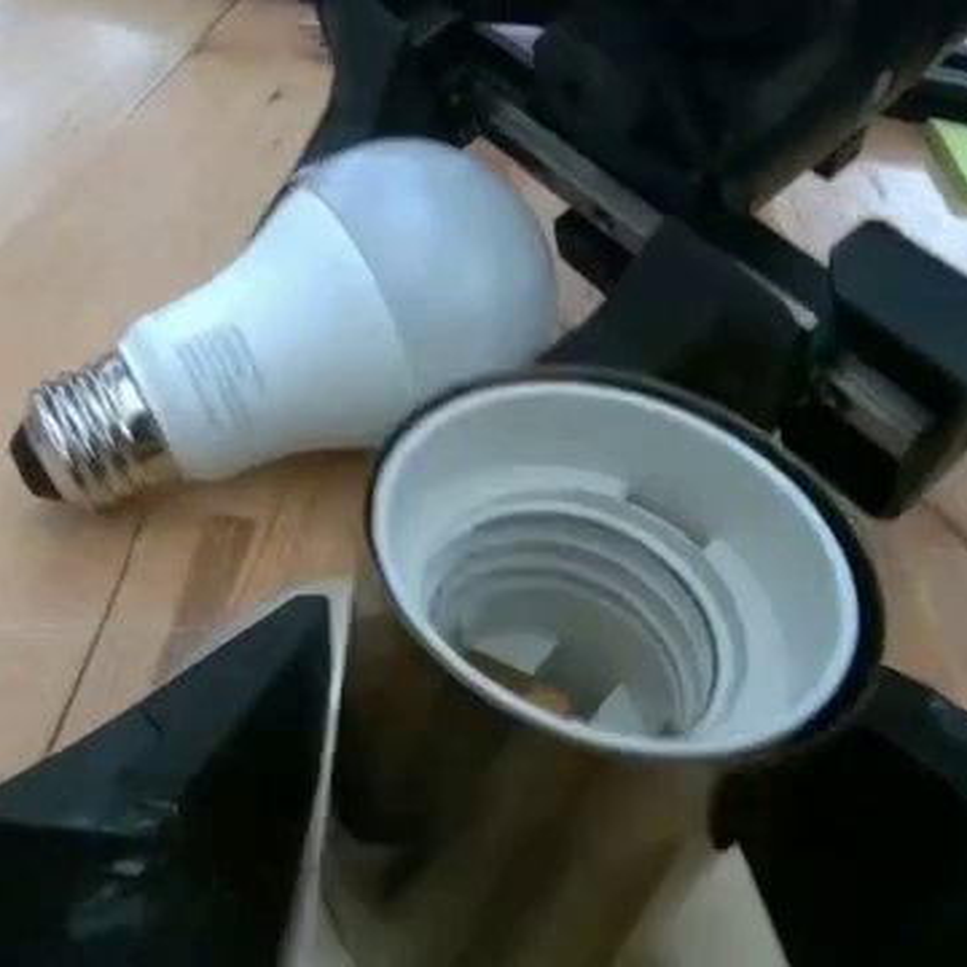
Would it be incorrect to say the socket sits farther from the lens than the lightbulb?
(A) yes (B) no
A
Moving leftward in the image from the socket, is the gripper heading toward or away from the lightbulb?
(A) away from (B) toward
B
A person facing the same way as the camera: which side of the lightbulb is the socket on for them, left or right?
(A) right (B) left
A
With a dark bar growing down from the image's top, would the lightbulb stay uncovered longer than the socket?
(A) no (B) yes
A
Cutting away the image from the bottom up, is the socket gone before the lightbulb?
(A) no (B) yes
B
